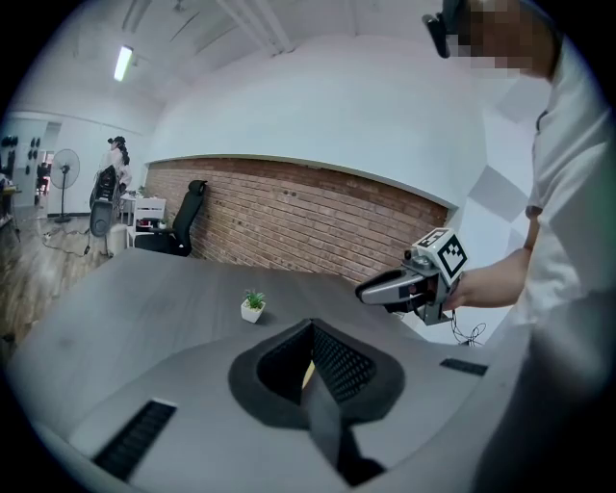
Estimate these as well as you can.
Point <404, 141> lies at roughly 64.9 cm from the camera.
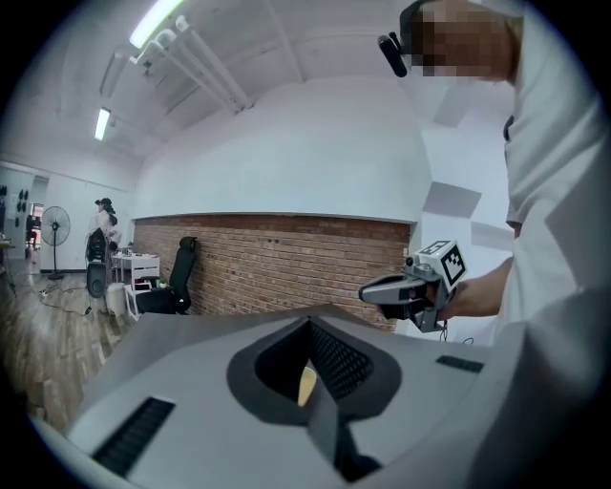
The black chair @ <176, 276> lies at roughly 133.0 cm from the camera.
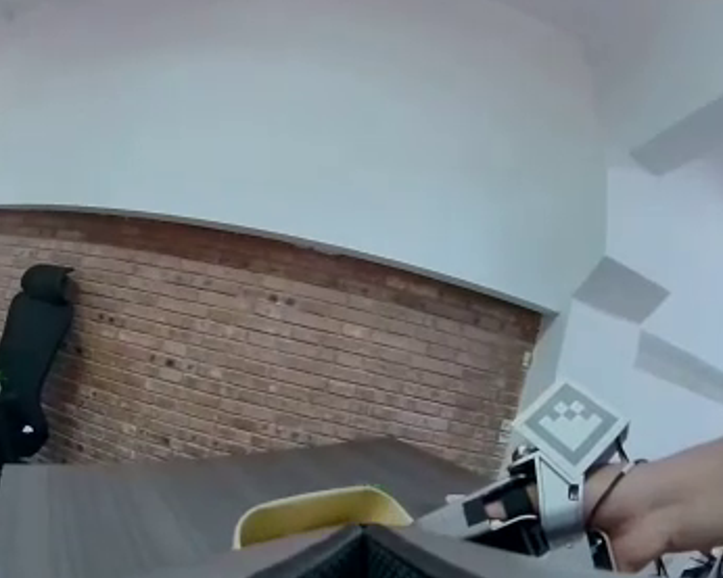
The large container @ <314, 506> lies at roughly 20.3 cm from the camera.
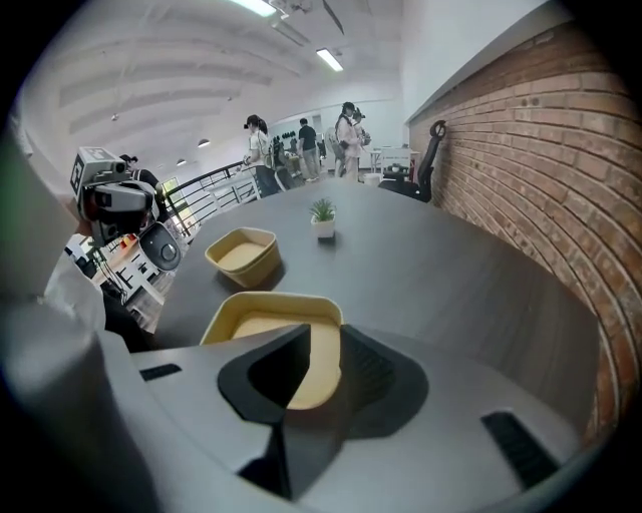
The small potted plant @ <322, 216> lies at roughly 33.1 cm from the camera.
